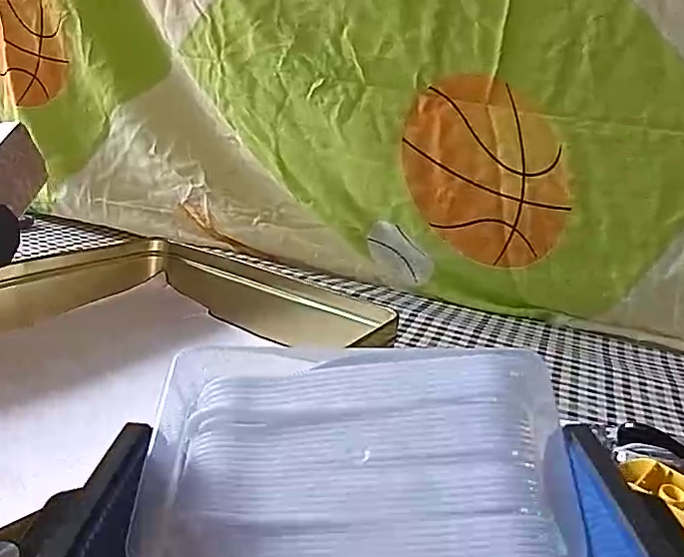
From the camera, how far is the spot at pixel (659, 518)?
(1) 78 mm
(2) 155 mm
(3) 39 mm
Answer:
1
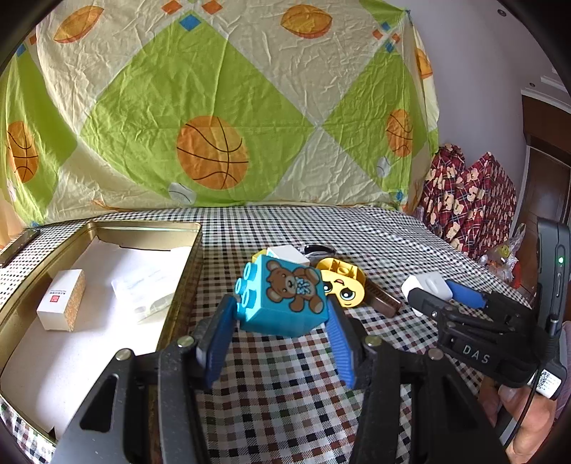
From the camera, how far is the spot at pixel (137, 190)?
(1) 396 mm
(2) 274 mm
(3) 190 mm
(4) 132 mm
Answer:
1
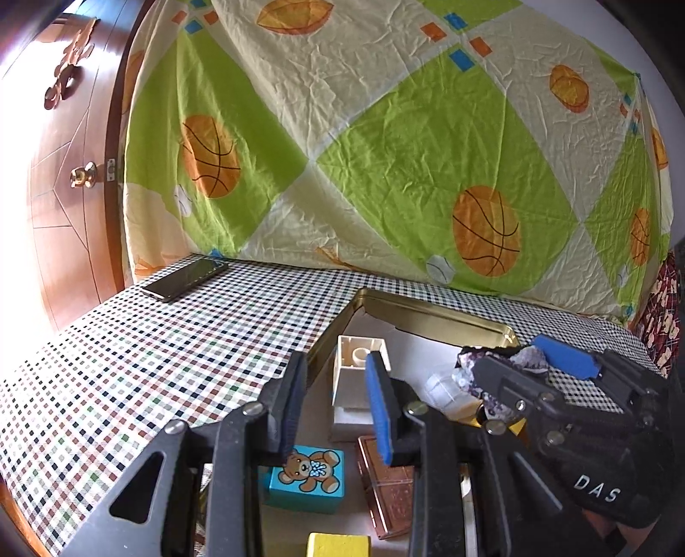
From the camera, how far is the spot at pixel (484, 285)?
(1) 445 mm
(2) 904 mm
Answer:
1
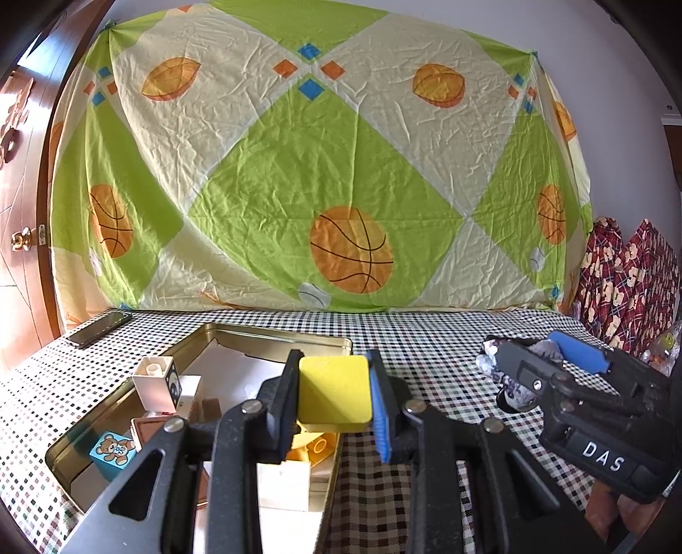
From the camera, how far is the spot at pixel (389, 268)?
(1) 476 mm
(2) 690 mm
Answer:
1
